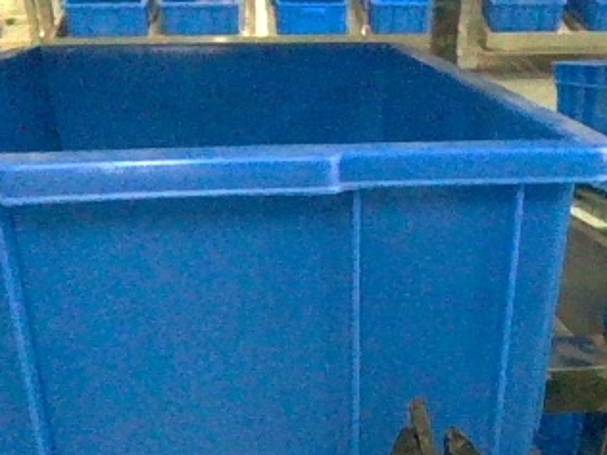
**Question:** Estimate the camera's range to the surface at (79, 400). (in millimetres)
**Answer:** Estimated at 330 millimetres.

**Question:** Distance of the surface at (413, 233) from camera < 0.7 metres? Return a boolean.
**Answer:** true

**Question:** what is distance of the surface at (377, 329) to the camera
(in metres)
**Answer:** 0.329 metres or so.

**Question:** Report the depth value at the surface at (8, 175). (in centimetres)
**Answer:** Somewhere near 28.7 centimetres.

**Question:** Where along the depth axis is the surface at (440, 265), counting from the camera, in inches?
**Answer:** Looks like 12.6 inches.

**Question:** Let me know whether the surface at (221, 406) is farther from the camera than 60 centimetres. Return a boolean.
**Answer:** false

